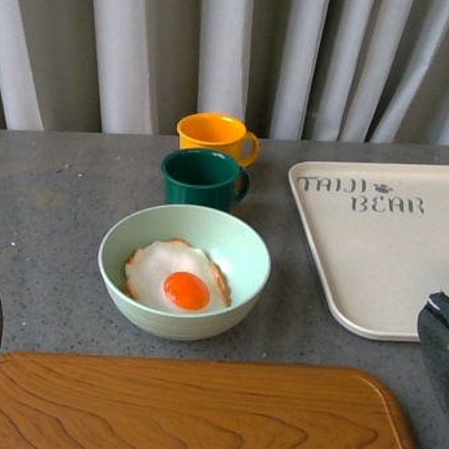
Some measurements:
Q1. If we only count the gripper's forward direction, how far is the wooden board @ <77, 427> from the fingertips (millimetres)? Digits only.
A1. 125

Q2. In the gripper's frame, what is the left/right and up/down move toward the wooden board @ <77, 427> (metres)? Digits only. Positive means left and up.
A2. [0.06, -0.21]

